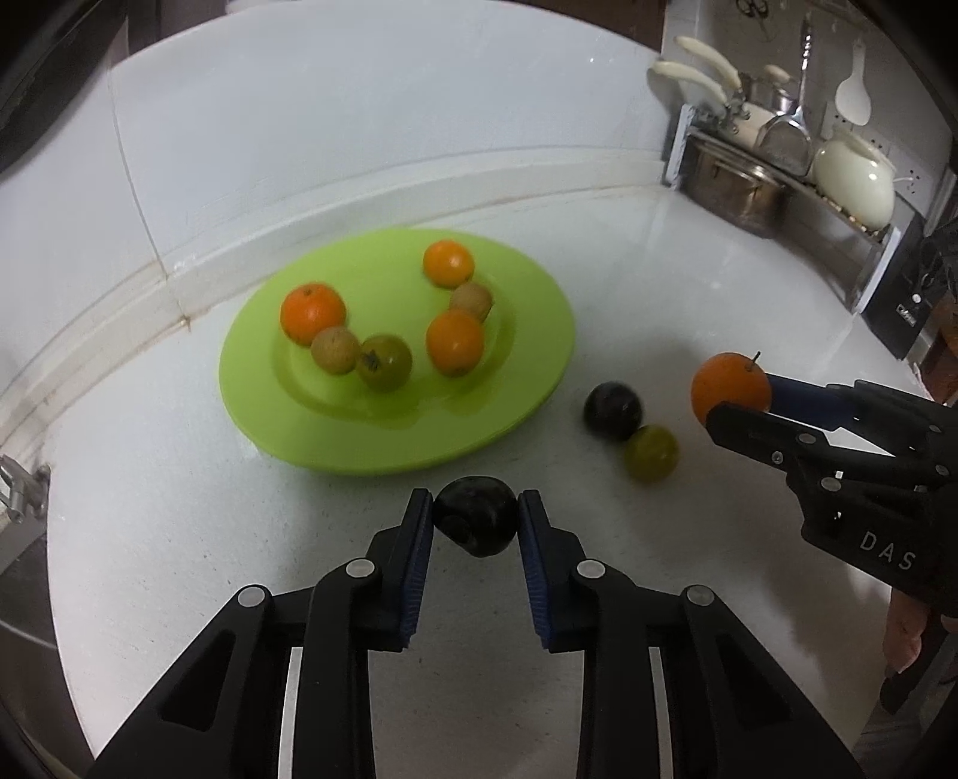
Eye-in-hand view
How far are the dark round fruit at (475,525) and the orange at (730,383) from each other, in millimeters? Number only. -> 116
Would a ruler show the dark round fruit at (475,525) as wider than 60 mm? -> No.
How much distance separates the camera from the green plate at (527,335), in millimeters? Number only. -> 202
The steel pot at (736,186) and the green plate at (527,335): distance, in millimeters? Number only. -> 486
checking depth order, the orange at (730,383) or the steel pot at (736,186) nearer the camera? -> orange
